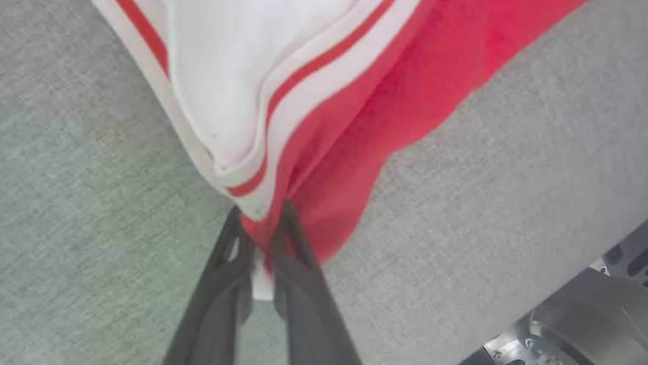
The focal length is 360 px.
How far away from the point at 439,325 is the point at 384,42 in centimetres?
12.5

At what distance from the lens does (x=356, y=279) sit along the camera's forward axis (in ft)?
0.470

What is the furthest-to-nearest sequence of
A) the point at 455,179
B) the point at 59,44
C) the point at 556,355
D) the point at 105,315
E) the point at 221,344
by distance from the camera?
the point at 556,355 → the point at 455,179 → the point at 105,315 → the point at 59,44 → the point at 221,344

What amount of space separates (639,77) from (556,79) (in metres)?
0.045

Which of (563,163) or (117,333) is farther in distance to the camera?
(563,163)

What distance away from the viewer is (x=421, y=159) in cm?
13.6

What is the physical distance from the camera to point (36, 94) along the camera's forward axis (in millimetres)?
97

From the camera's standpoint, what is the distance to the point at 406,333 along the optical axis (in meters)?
0.162

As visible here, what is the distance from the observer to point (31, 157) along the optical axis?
0.327 ft

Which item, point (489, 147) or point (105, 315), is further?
point (489, 147)

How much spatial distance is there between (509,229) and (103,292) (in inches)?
6.37

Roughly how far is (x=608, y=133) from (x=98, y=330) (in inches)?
8.54

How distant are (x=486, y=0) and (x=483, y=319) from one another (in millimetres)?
137

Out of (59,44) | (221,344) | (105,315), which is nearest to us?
(221,344)

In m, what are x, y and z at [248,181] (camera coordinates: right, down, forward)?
(-0.020, 0.000, 0.095)

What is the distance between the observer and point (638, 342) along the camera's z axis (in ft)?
1.106

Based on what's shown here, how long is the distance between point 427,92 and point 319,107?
0.039 meters

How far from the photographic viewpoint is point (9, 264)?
0.105m

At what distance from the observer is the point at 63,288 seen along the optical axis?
0.363 ft

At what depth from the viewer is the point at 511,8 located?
0.123m

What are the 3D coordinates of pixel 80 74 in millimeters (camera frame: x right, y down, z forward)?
(-72, -33, 99)

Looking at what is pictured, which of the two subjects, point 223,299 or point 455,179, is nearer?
point 223,299

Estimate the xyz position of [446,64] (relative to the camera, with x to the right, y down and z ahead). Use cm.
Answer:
(3.9, -3.8, 11.9)
